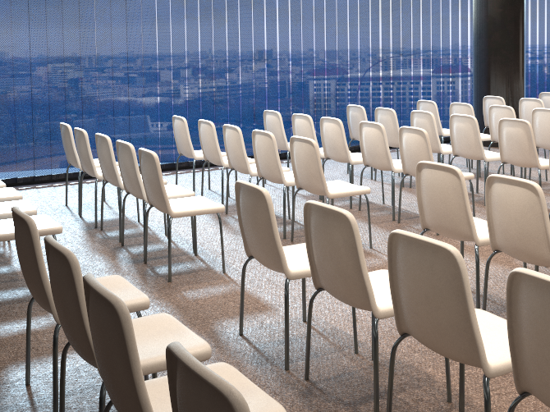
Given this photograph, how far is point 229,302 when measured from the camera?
465 centimetres

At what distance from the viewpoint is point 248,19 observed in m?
9.77

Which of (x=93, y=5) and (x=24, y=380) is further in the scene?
(x=93, y=5)

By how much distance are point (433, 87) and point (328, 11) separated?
2.34 metres

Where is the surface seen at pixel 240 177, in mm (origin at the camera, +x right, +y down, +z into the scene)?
(-439, -356, 9091)

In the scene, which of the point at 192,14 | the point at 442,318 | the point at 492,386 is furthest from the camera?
the point at 192,14

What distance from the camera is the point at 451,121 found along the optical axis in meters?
7.52

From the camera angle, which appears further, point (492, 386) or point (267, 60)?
point (267, 60)

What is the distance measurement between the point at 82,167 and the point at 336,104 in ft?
16.1

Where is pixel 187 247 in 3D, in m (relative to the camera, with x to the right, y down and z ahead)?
(-0.71, 0.33, 5.91)

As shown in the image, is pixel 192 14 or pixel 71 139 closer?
pixel 71 139

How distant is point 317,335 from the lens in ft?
13.6

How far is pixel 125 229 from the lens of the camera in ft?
21.4

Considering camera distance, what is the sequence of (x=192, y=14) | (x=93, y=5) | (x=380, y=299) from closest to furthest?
1. (x=380, y=299)
2. (x=93, y=5)
3. (x=192, y=14)

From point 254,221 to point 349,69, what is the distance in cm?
768

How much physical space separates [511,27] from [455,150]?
14.7ft

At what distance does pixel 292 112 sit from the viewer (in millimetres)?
10354

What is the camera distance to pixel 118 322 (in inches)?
80.5

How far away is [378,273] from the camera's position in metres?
3.63

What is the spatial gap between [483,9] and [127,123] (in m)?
5.94

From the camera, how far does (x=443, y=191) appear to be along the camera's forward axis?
426cm

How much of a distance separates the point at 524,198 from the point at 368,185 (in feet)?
15.7

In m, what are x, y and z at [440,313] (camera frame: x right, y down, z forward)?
(0.57, 0.37, 2.64)
